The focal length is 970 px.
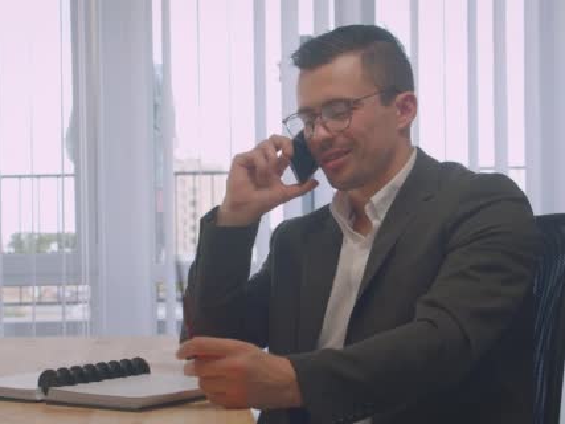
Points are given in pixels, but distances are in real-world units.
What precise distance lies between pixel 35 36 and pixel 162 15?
42 centimetres

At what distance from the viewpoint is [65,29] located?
10.3ft

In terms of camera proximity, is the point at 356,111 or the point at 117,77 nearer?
the point at 356,111

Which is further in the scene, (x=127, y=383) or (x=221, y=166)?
(x=221, y=166)

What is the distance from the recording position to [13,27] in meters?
3.12

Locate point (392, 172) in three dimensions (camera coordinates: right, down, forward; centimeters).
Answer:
(21, -7, 186)

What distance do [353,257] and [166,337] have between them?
21.4 inches

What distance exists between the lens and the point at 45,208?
3.12m

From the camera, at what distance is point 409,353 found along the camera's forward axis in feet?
4.31

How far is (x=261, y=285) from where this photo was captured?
186 cm

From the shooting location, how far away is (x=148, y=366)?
5.15 ft

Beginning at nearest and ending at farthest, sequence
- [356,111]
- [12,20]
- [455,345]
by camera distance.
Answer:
[455,345], [356,111], [12,20]

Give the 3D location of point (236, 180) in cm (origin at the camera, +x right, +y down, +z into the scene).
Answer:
(-9, -6, 179)

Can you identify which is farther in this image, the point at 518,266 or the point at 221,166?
the point at 221,166

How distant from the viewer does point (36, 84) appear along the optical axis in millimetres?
3114

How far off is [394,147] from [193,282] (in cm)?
46

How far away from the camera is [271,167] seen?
181cm

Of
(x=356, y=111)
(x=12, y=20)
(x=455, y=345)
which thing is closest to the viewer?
(x=455, y=345)

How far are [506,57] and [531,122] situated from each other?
0.24 meters

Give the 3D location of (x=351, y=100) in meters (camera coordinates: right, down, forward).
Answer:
(0.13, -0.21, 1.83)

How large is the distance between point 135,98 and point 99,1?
0.33m

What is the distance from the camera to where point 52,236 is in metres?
3.13

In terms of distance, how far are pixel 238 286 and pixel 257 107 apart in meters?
1.49
